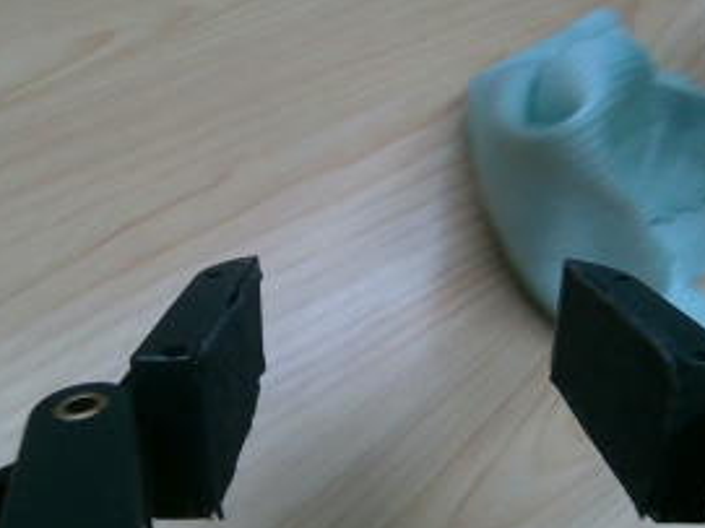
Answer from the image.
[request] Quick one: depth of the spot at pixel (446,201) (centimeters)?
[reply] About 19.1 centimetres
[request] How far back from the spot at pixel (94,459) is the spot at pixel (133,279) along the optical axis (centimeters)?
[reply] About 10.5 centimetres
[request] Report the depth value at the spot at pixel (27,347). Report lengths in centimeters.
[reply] About 14.9 centimetres
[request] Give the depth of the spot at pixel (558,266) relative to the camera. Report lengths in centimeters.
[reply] About 16.6 centimetres
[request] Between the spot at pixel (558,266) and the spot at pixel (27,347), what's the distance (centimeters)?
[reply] About 15.0 centimetres
